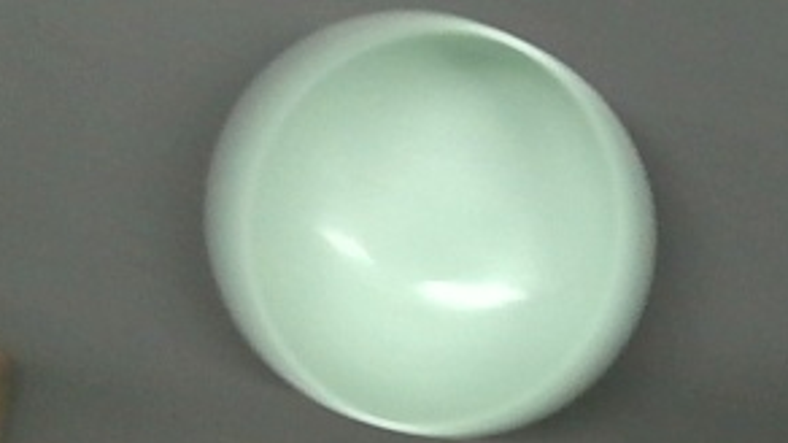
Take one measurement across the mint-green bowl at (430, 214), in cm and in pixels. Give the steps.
Actual size ≈ 13.5 cm
Edges: (365, 419), (494, 32)
Size in the image = √((494 - 365)² + (419 - 32)²) = 408 px
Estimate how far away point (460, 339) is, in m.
0.384
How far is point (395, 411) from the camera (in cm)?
36.1
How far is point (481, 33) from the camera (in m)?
0.332
